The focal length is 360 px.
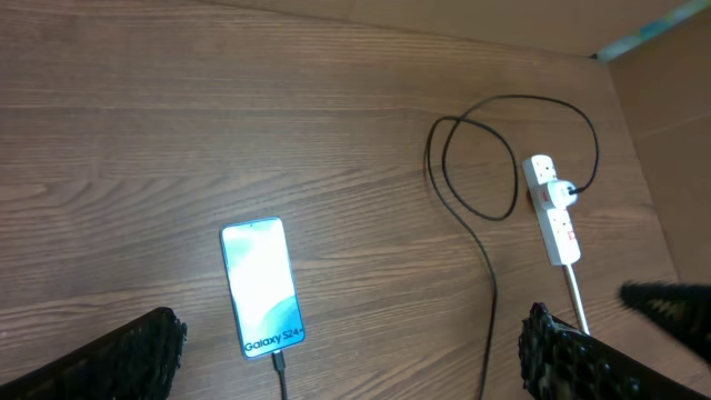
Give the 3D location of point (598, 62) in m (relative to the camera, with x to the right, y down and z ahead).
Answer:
(0.611, -0.348, 0.903)

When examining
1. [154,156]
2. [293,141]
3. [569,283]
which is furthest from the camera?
[569,283]

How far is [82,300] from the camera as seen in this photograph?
370 millimetres

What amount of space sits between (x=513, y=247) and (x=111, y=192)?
60.6cm

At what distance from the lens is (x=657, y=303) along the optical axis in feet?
0.99

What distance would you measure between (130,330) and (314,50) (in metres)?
0.55

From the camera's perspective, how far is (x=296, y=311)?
447 millimetres

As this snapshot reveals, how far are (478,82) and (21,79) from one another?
682 millimetres

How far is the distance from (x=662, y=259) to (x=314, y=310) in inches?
32.69

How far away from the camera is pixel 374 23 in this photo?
2.035 feet

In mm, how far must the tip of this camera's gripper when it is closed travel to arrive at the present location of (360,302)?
412

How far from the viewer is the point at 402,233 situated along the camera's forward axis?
547 mm

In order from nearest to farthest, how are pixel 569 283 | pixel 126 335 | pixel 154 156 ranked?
1. pixel 126 335
2. pixel 154 156
3. pixel 569 283

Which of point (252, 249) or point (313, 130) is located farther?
point (313, 130)

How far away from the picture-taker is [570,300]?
2.173 feet

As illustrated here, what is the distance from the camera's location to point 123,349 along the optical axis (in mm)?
73

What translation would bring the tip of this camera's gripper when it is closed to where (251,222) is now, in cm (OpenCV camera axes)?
(-12.9, -0.6, 35.4)

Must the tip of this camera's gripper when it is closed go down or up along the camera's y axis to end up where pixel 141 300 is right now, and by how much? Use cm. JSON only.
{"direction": "down", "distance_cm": 7.5}

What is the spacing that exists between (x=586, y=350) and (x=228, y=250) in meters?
0.41

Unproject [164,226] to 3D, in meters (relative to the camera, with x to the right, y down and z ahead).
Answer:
(-0.222, 0.030, 0.417)

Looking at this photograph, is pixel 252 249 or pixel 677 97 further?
pixel 677 97

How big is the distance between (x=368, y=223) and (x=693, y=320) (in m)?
0.35

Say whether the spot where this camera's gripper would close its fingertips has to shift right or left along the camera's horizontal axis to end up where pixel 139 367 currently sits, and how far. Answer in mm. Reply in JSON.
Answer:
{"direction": "left", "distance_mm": 47}

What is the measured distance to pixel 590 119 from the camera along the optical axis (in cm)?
83.0

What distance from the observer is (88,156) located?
40.1 cm

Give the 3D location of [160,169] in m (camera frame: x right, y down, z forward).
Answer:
(-0.234, -0.037, 0.429)

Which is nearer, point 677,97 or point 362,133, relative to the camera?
point 362,133
